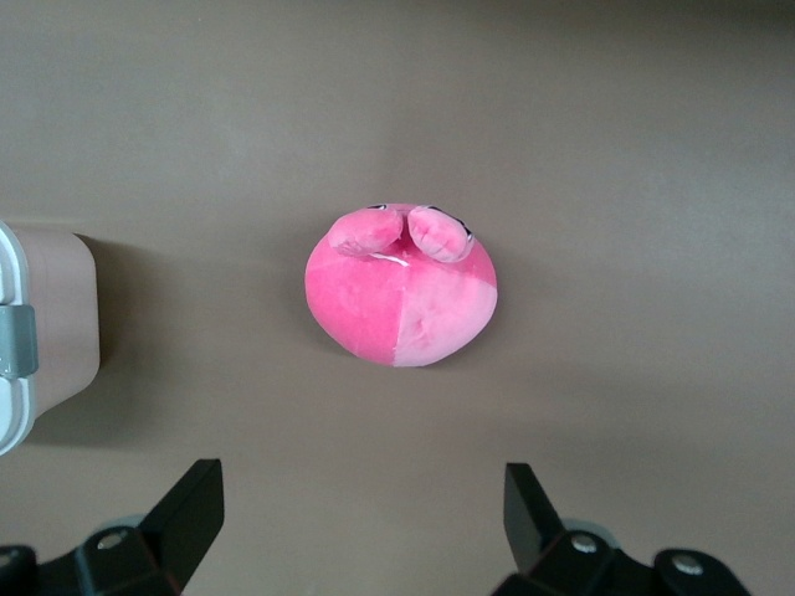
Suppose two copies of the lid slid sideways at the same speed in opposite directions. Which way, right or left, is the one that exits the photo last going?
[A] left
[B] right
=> B
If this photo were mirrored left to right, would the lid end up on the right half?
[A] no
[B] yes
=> B
